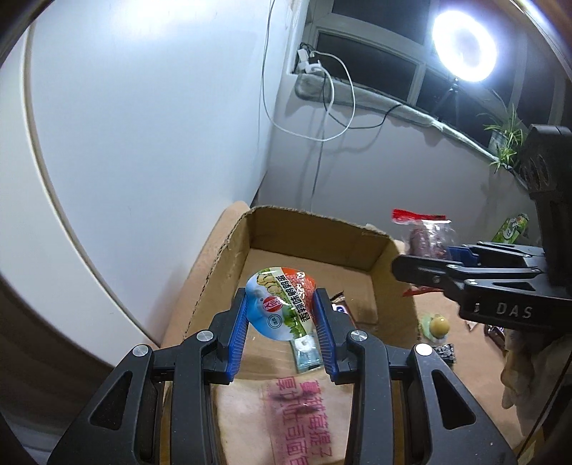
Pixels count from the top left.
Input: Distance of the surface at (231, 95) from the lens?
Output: 22.3 centimeters.
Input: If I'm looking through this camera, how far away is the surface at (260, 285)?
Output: 11.1 centimeters.
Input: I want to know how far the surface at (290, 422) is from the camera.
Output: 10.5 centimeters.
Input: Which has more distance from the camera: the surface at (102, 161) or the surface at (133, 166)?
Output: The surface at (133, 166).
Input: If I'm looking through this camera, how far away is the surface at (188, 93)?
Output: 13.6 centimeters.
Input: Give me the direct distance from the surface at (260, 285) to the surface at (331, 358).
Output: 5.4 centimeters.
